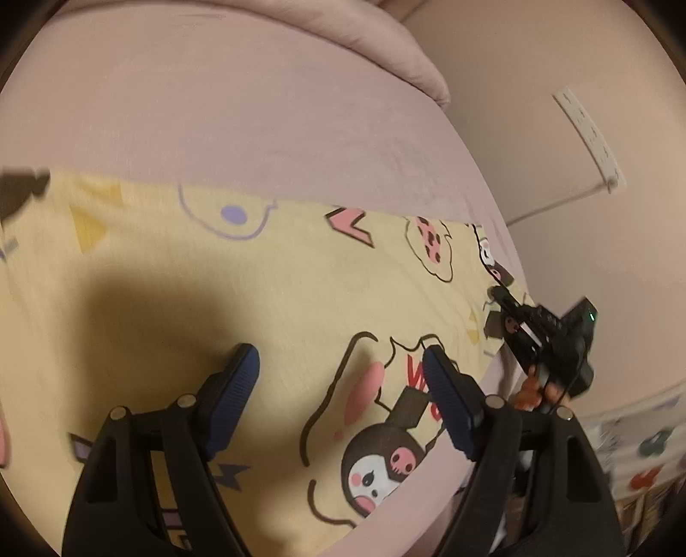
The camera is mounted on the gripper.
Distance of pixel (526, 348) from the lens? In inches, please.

9.7 inches.

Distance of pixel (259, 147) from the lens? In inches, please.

5.6 inches.

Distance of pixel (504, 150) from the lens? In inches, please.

28.1 inches.

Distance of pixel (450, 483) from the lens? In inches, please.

6.3 inches.

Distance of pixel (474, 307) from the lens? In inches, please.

9.6 inches.

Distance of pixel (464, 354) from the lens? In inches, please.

8.2 inches.

